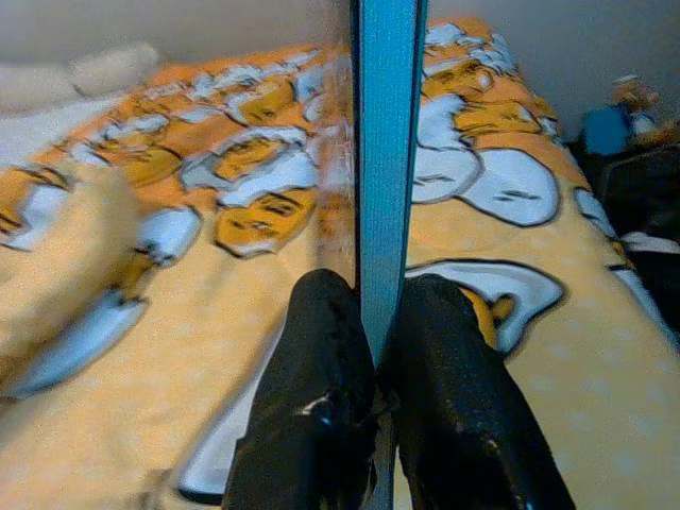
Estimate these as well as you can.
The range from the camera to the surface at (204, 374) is 11 inches.
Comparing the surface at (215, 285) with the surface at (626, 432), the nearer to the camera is the surface at (626, 432).
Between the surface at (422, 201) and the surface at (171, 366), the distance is 10 inches.
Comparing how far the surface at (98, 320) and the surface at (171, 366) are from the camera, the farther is the surface at (98, 320).
